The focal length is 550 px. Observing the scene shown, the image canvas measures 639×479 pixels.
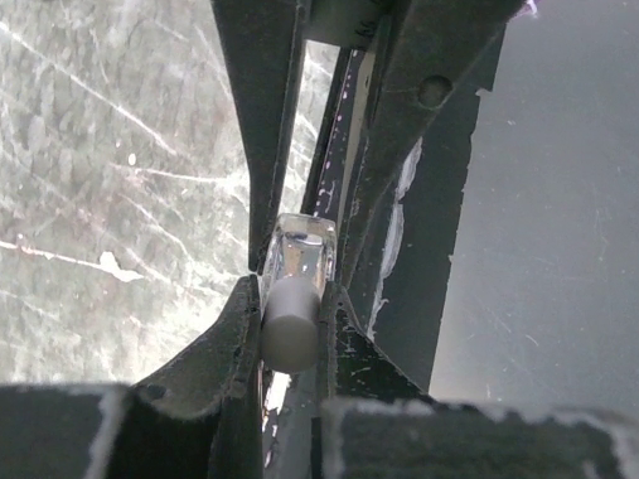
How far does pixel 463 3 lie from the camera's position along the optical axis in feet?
0.33

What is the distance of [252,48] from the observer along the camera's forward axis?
118 mm

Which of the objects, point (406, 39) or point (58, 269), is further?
point (58, 269)

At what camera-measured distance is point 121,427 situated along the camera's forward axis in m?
0.03

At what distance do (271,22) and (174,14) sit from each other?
36.3 centimetres

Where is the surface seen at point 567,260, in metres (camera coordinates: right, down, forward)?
(0.206, 0.017, 0.449)

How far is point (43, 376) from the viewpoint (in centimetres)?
38.5

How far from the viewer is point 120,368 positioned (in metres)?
0.39

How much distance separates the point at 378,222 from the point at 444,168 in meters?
0.07

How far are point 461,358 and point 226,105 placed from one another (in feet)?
0.89

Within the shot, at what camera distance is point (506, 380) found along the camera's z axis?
428 millimetres

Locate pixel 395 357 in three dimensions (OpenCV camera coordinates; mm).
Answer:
(58, 89, 416)

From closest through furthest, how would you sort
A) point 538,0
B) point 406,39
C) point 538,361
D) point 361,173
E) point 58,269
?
point 406,39, point 361,173, point 58,269, point 538,361, point 538,0

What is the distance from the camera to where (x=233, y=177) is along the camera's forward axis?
422 millimetres

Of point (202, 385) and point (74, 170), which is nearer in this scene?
point (202, 385)

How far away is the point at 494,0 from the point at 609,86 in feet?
1.47

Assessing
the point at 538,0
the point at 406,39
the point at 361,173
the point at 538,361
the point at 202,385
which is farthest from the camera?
the point at 538,0

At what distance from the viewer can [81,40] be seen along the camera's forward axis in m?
0.42

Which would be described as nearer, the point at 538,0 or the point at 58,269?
the point at 58,269

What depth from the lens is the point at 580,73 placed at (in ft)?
1.55

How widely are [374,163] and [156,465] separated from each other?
0.11 m

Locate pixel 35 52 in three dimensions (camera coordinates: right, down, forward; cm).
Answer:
(-21.7, -14.4, 41.3)

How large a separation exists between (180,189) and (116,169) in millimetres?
50
